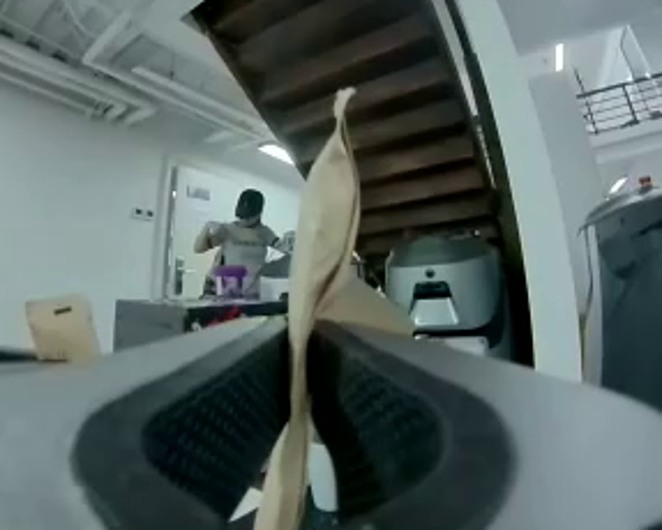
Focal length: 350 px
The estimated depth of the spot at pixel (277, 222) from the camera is three hundred ninety-three centimetres.
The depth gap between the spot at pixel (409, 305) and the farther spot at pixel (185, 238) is one hundred forty-one centimetres.
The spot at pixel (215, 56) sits one hundred eighty-five centimetres from the camera.
